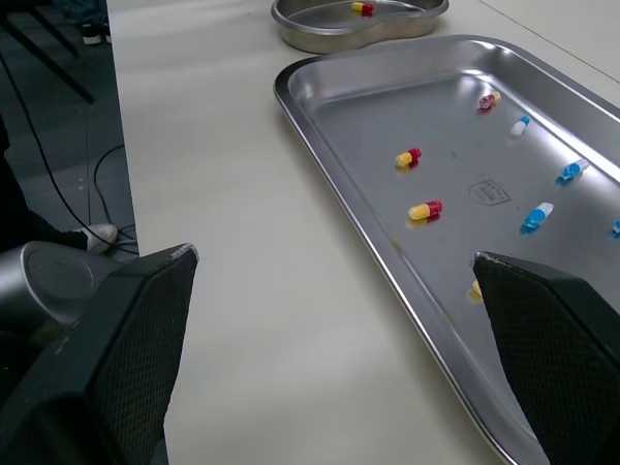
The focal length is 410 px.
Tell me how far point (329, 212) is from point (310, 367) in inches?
3.84

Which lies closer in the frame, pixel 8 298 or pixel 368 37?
pixel 8 298

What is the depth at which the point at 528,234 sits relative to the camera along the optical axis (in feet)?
0.77

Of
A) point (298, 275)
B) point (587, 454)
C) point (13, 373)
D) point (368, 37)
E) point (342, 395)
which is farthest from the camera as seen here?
point (368, 37)

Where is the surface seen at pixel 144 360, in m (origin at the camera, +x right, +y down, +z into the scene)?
(-0.028, 0.022, 0.069)

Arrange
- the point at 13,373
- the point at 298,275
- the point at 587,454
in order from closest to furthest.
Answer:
the point at 587,454
the point at 298,275
the point at 13,373

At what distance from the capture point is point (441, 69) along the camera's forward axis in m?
0.34

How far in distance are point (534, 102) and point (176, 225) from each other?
29.0 cm

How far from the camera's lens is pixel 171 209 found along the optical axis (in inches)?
9.59

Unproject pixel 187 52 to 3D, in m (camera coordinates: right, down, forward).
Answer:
(-0.117, -0.172, 0.381)

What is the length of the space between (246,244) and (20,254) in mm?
224

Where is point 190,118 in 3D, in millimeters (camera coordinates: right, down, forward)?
(-92, -88, 308)

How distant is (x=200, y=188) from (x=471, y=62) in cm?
25.5

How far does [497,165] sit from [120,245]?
1063 millimetres

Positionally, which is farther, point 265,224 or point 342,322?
point 265,224

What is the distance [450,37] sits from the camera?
334 mm

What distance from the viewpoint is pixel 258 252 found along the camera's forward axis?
0.22 meters

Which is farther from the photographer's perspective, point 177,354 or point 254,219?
point 254,219

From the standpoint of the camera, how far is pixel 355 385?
0.573 feet

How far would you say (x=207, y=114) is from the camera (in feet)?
1.03

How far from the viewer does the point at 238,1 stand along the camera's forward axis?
0.47 m

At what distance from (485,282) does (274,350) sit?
11.1 centimetres

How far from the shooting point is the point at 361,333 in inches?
7.55
